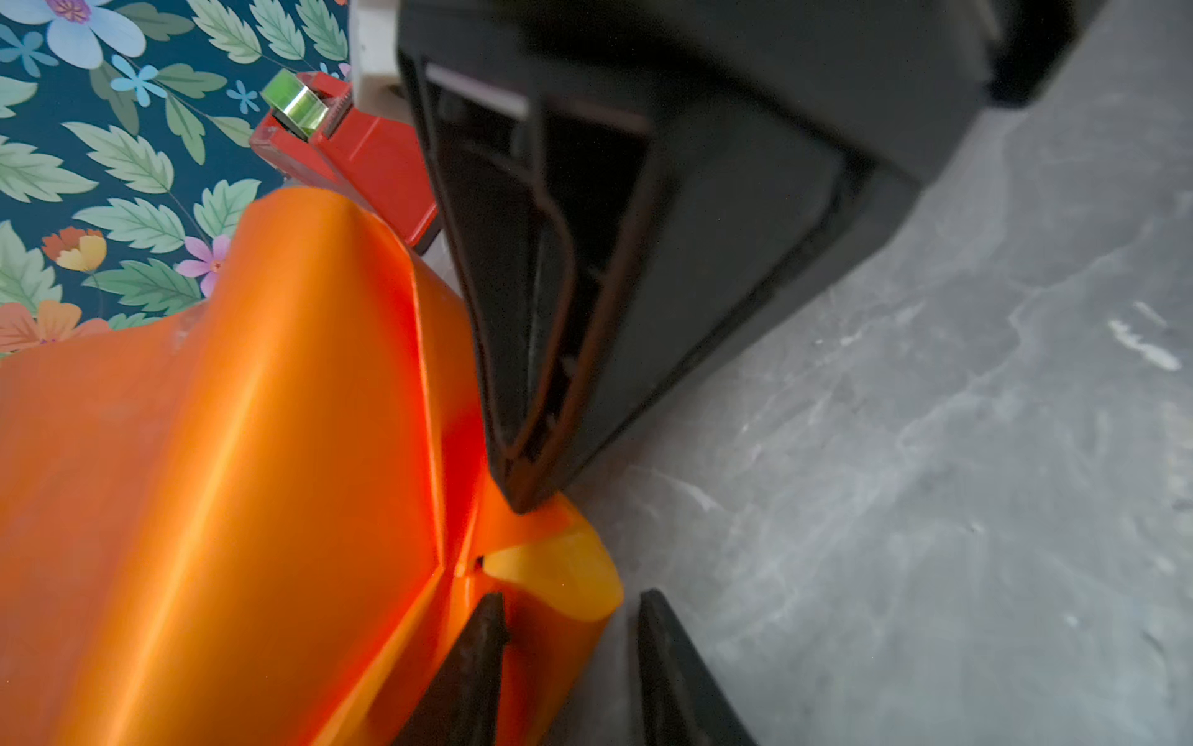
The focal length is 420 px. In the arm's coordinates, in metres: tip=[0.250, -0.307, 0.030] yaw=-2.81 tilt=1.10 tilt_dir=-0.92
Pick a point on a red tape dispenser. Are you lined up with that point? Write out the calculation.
Red tape dispenser: at (361, 153)
Going straight down, the gripper lands at: (578, 611)
Gap right in the picture ≈ -0.096 m
Gap up in the picture ≈ 0.185 m
Picture right, in the arm's axes = (cos(yaw), sin(yaw)) = (cos(-2.81), sin(-2.81)) = (-0.946, -0.326)
Picture up, in the arm's axes = (-sin(yaw), cos(yaw)) = (0.326, -0.946)
Move = gap right × picture right + gap up × picture up = -0.096 × (-0.946, -0.326) + 0.185 × (0.326, -0.946) = (0.151, -0.144) m
Goal = tip + move = (0.250, -0.307) + (0.151, -0.144) = (0.401, -0.451) m
Distance to move = √(0.151² + (-0.144)²) = 0.209 m
Lined up (within 0.02 m)? 0.209 ≥ 0.02, so no
